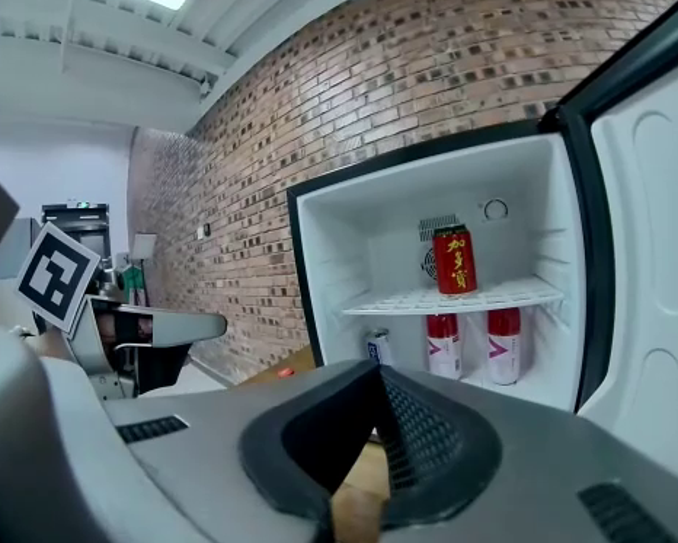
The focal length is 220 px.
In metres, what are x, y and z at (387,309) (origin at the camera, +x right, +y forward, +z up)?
(0.075, 0.338, -0.060)

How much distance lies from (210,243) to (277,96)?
115.1 cm

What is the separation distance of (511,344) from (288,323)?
1.088 meters

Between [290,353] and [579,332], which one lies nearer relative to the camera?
[579,332]

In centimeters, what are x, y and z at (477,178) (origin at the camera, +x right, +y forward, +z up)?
(22.1, 28.9, 15.1)

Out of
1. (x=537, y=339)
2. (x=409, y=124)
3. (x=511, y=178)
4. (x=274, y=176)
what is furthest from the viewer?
(x=274, y=176)

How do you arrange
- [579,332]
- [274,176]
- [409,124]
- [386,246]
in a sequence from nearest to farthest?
[579,332], [386,246], [409,124], [274,176]

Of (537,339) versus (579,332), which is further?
(537,339)

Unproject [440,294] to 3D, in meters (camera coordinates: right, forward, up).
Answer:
(0.171, 0.350, -0.043)

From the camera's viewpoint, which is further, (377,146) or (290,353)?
(290,353)

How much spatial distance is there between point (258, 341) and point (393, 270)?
1.255 m

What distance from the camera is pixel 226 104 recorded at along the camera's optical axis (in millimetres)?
1318

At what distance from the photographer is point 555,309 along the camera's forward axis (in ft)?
0.718

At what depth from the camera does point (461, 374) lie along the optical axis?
41.4cm

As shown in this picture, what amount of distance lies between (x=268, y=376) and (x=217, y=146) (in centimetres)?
157.8

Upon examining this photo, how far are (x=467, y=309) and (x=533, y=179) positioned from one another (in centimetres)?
22.6

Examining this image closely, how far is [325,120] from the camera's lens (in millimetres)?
872

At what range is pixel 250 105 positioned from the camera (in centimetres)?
115.1

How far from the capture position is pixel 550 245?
0.700 feet

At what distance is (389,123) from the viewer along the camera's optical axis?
0.713 meters

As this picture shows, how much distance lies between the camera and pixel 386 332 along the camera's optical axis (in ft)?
1.403

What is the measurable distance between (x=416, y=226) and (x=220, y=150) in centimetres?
159.5

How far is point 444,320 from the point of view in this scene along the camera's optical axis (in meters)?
0.399
